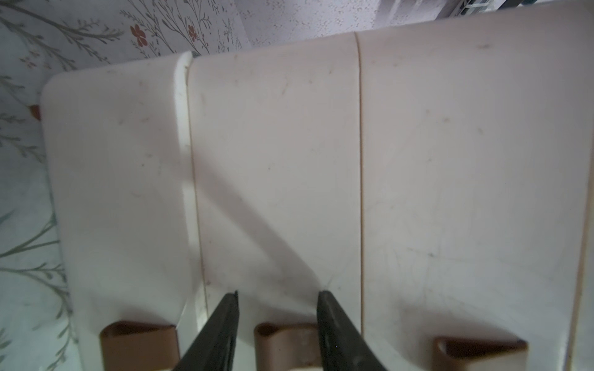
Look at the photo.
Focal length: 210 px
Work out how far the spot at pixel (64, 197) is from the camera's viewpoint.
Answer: about 3.9 in
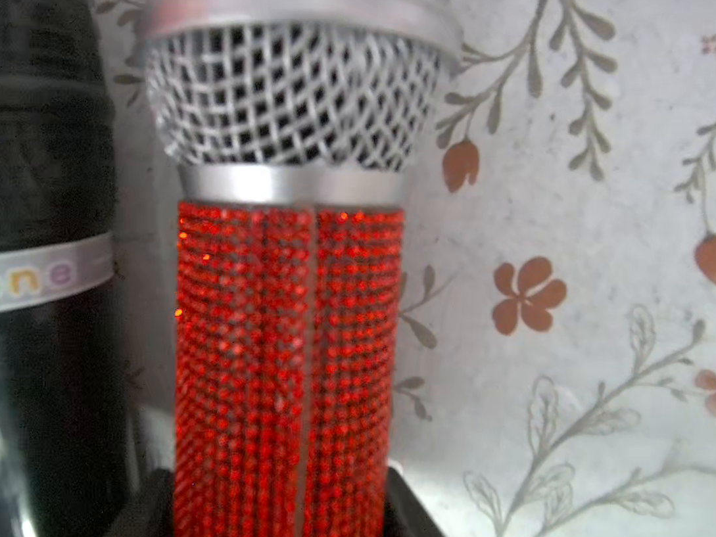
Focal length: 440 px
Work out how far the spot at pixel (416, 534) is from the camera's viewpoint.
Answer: about 3.0 in
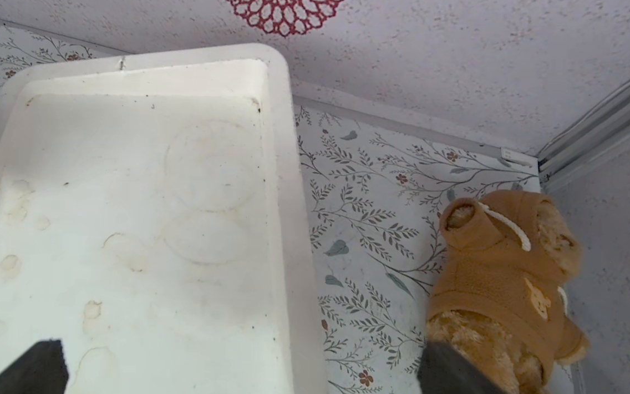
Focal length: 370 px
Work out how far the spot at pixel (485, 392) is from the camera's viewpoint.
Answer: about 3.4 in
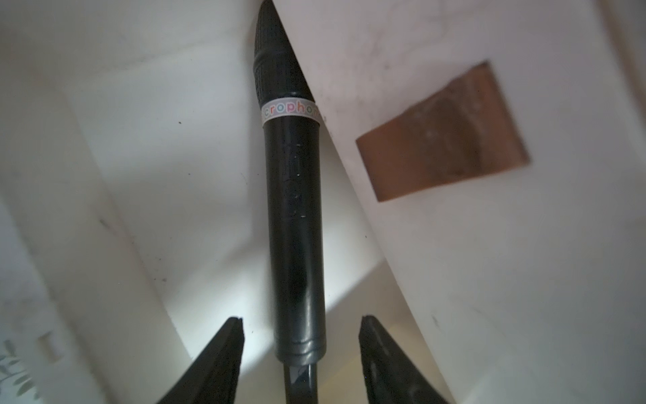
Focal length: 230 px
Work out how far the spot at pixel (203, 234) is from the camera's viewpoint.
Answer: about 5.7 in
